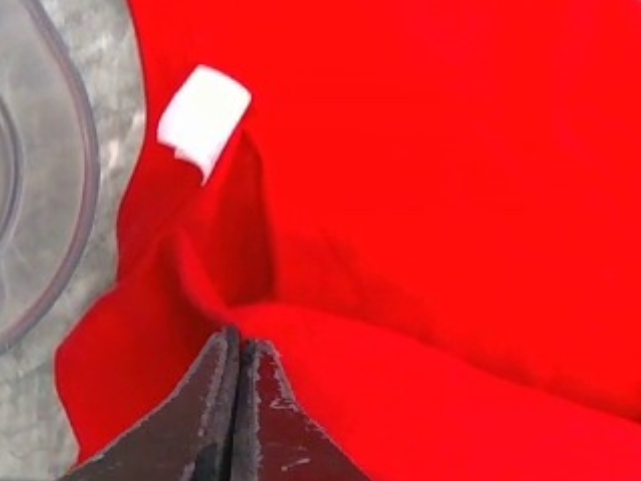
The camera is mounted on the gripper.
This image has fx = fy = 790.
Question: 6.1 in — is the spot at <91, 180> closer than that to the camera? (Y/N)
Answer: N

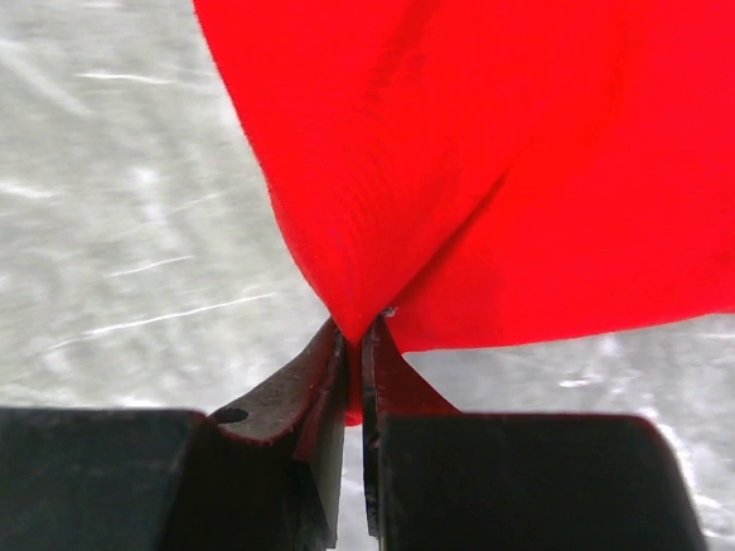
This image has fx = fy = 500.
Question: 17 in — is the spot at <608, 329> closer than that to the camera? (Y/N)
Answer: Y

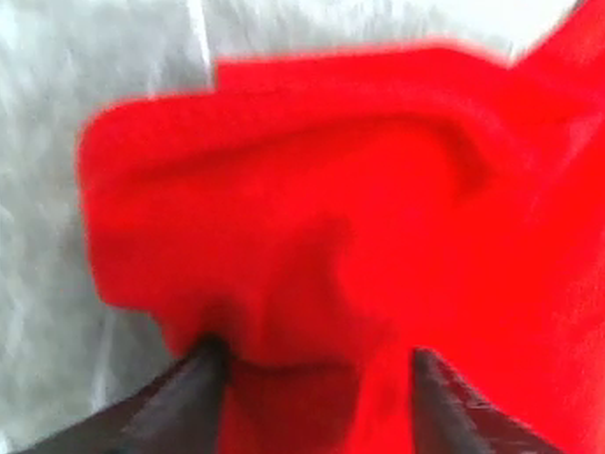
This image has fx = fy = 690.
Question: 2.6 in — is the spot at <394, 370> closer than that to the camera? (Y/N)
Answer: N

